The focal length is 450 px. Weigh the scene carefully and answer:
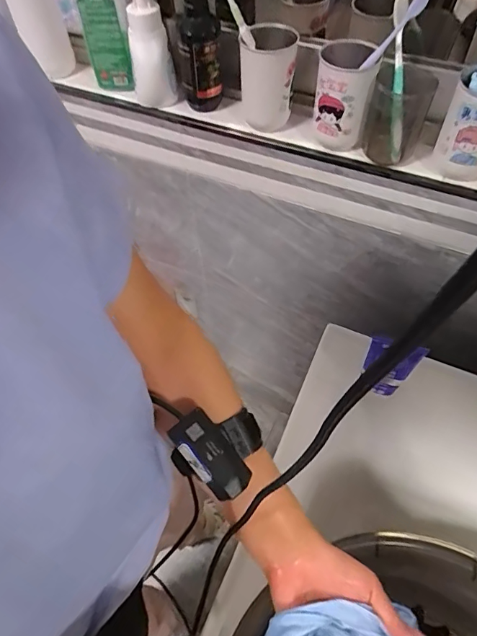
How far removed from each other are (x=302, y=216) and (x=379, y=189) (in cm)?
14.0

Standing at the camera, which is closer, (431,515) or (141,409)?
(141,409)

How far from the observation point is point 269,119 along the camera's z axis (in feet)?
2.142

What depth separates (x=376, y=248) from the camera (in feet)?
2.407

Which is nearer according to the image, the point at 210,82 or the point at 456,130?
the point at 456,130

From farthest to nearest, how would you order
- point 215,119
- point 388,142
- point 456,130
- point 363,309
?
point 363,309
point 215,119
point 388,142
point 456,130

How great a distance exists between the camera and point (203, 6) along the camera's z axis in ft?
2.012

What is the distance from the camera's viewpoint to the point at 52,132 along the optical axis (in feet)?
0.775

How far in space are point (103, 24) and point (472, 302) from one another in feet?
2.365

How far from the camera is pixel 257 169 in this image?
2.331 feet

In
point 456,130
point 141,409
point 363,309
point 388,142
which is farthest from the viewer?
point 363,309

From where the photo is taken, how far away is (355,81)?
0.551 meters

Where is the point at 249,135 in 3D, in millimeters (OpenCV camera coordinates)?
(17, -280, 685)

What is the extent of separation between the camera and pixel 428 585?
0.513 metres

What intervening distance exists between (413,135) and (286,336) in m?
0.578

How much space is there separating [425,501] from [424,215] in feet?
1.279

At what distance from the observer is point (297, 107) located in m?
0.705

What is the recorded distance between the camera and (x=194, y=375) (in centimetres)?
36.5

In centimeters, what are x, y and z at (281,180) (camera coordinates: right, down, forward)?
(6.8, -21.8, 71.0)

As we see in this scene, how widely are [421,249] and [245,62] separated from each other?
379 mm

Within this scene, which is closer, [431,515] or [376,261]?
[431,515]

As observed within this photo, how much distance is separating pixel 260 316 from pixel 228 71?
1.738ft

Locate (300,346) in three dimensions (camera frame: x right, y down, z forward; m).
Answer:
(0.152, 0.070, 1.101)
